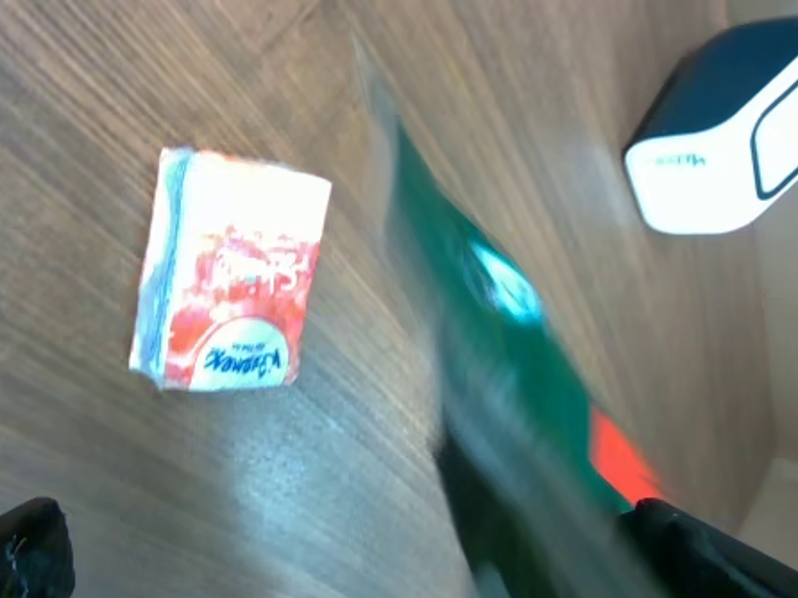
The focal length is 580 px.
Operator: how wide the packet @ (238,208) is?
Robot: 5.5 centimeters
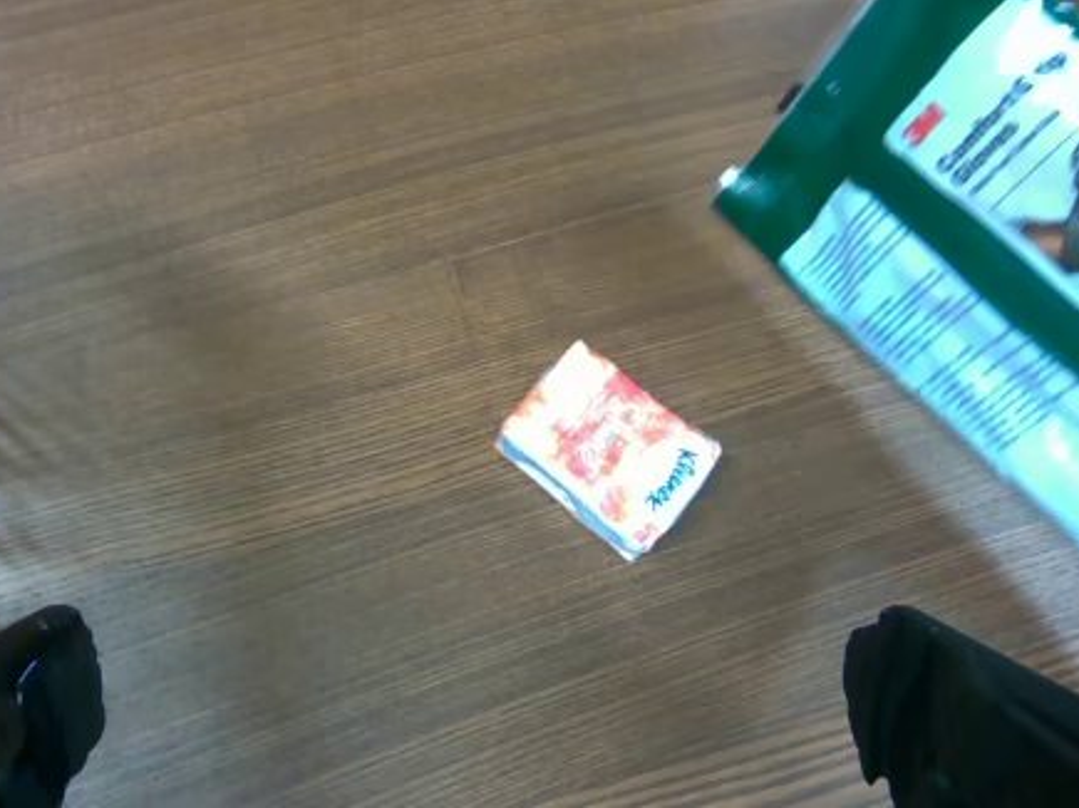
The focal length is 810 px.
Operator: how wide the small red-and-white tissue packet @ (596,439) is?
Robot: 7.4 centimeters
